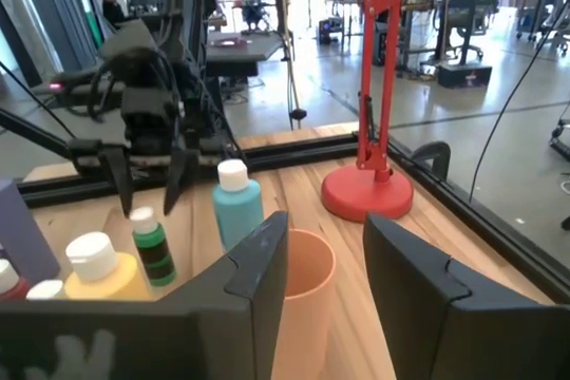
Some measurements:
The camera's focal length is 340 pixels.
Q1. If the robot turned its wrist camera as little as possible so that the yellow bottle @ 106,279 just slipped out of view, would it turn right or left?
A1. right

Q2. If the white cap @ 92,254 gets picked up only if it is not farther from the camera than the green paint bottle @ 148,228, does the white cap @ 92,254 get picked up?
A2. yes

